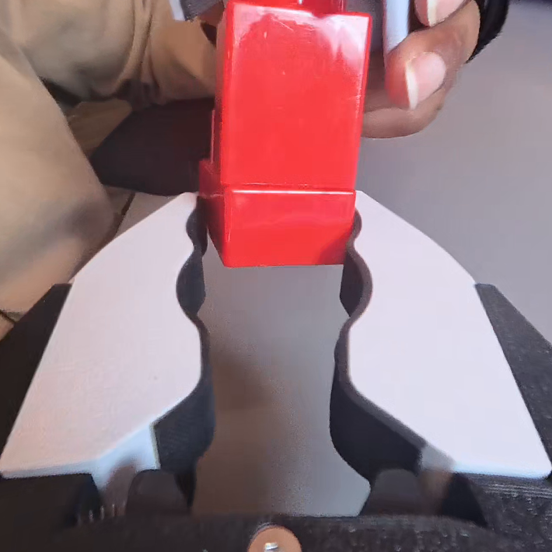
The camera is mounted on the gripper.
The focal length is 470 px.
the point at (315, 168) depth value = 106 millimetres
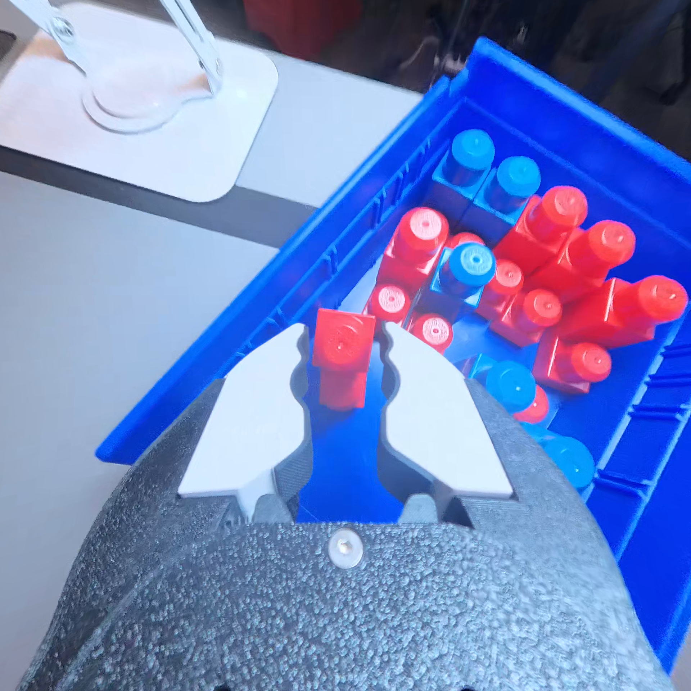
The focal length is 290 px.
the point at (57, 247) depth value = 236 millimetres
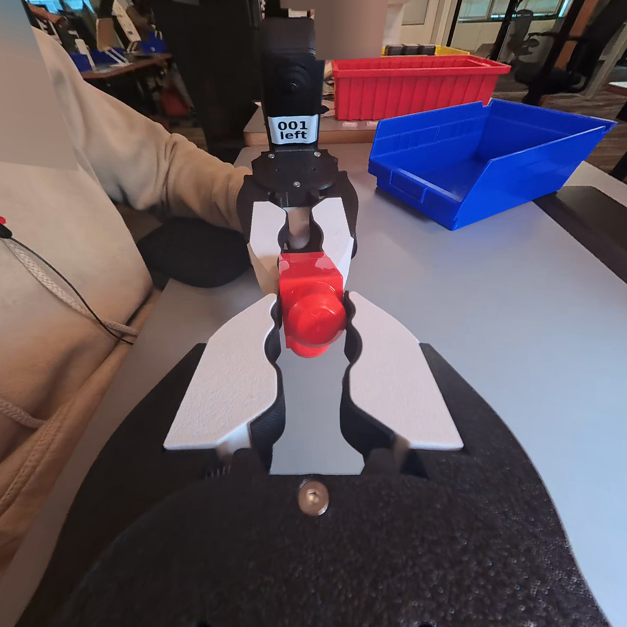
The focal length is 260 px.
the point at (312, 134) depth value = 220 millimetres
